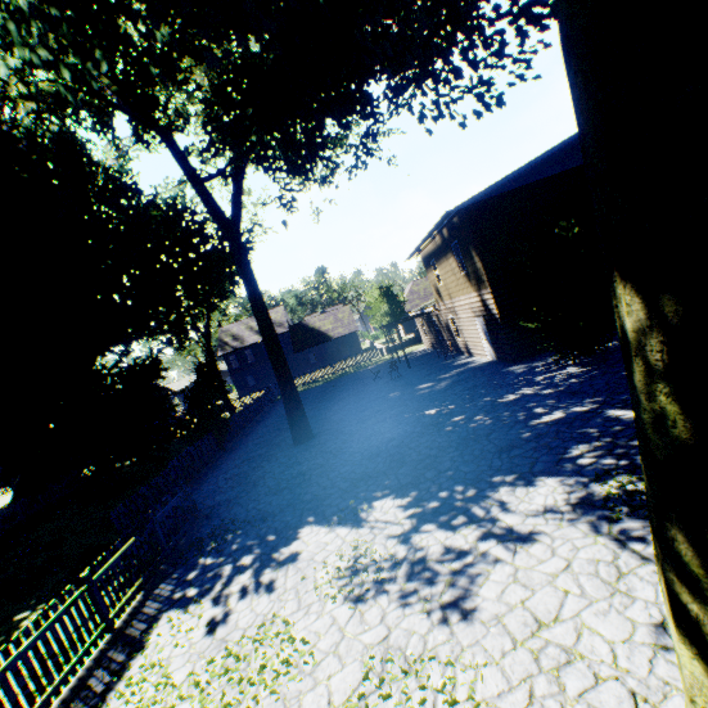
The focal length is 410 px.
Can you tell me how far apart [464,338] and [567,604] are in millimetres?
20051

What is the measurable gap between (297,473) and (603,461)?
360 inches

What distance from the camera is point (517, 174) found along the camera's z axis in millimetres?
16647

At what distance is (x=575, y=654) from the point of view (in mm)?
3885

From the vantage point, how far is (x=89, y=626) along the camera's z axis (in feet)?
24.0

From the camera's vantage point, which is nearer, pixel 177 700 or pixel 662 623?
pixel 662 623

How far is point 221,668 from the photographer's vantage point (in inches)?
223

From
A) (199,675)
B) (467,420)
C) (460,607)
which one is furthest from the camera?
(467,420)

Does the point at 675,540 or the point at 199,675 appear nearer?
the point at 675,540

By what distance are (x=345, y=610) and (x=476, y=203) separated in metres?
16.0

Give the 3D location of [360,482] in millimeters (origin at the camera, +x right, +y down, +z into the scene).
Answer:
(195, 3385, 10613)

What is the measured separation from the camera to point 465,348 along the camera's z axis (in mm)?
24269

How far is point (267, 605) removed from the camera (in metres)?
6.72

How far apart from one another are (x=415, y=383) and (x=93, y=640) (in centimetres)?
1668

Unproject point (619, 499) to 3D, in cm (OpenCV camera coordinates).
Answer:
(407, 223, 598)

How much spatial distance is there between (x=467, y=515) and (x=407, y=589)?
1.89 metres

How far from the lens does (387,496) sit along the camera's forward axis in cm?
915

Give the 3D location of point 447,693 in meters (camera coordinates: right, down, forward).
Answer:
(0.97, 3.48, 4.01)

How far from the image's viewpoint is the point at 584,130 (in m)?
2.24

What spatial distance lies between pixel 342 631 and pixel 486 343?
16.9m

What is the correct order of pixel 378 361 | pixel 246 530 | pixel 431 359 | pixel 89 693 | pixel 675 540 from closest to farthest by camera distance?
pixel 675 540 < pixel 89 693 < pixel 246 530 < pixel 431 359 < pixel 378 361

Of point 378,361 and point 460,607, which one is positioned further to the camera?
point 378,361

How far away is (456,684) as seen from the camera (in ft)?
13.3
